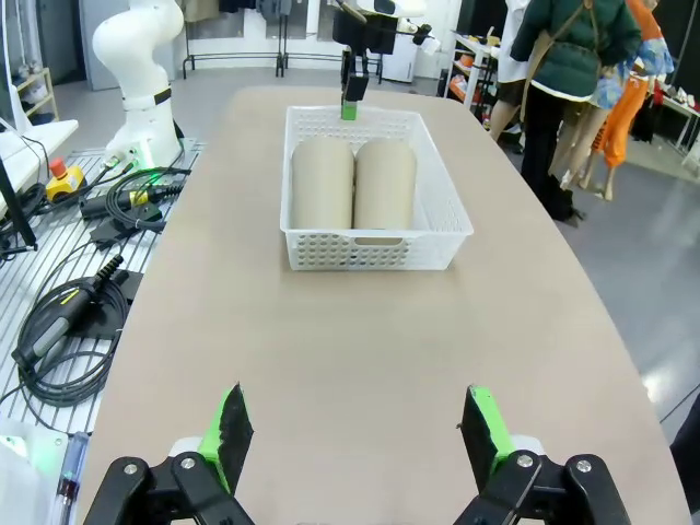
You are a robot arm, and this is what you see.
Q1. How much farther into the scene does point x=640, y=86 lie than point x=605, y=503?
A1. 5.7 ft

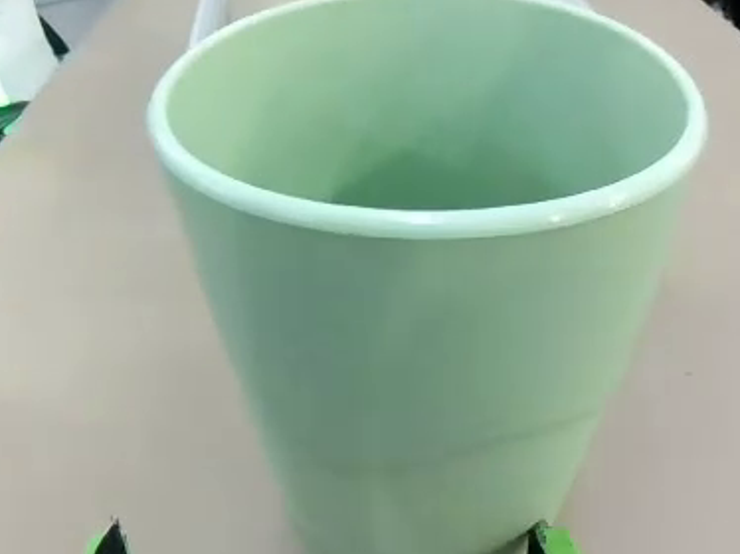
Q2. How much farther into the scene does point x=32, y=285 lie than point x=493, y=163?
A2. 0.6 ft

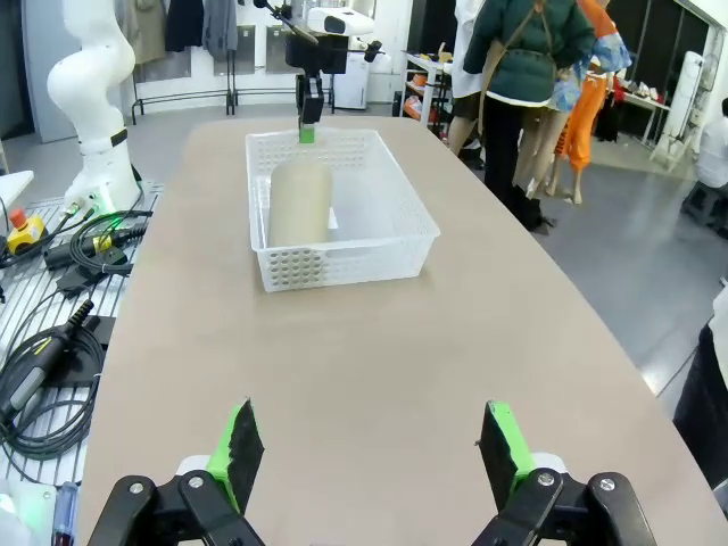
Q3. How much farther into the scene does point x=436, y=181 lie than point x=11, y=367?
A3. 0.9 ft

